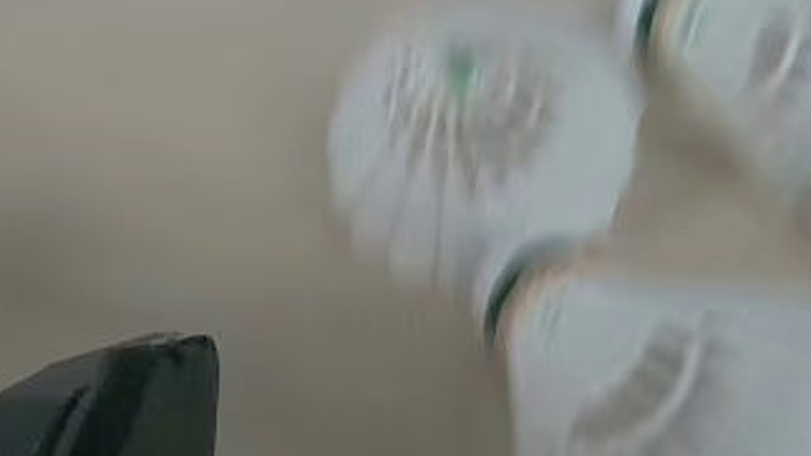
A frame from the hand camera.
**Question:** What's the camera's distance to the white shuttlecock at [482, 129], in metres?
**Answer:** 0.206

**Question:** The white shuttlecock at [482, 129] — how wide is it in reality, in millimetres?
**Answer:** 72

